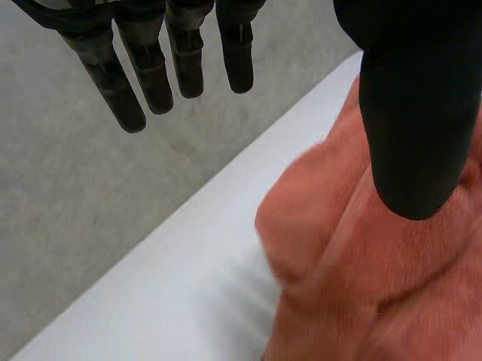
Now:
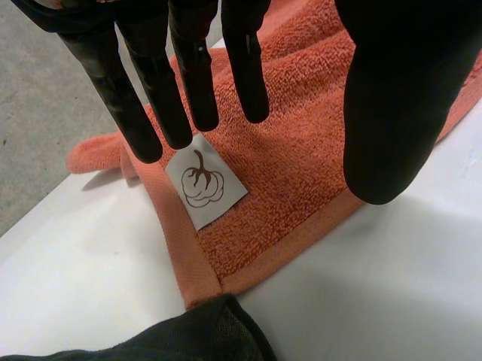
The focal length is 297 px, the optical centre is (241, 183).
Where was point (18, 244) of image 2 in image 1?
[96, 311]
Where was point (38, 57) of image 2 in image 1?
[125, 155]
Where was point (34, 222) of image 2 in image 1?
[109, 291]
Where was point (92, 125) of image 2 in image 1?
[159, 204]
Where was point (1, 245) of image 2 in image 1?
[85, 304]
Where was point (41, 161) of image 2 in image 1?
[118, 234]
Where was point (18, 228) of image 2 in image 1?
[97, 291]
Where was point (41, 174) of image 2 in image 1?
[118, 244]
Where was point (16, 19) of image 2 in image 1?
[114, 129]
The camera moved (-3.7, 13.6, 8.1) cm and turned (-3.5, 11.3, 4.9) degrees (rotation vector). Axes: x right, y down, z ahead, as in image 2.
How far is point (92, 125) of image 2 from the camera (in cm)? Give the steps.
In image 1: (159, 204)
Lens distortion: small
Corrected for the turn = (159, 204) rotated by (3.5, -11.3, -4.9) degrees = (93, 197)
Disparity in y = 197 − 125 = 72 px
Pixels from centre = 197 − 183 = 14 px
Depth = (focal length × move down − pixels from centre × move ahead) ÷ disparity = (297 × 13.6 − 14 × 8.1) ÷ 72 = (4039.2 − 113.4) ÷ 72 = 3925.8 ÷ 72 = 54.5 cm
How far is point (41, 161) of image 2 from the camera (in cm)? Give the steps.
In image 1: (118, 234)
Lens distortion: small
Corrected for the turn = (118, 234) rotated by (3.5, -11.3, -4.9) degrees = (49, 234)
Disparity in y = 234 − 161 = 73 px
Pixels from centre = 234 − 183 = 51 px
Depth = (focal length × move down − pixels from centre × move ahead) ÷ disparity = (297 × 13.6 − 51 × 8.1) ÷ 73 = (4039.2 − 413.1) ÷ 73 = 3626.1 ÷ 73 = 49.7 cm
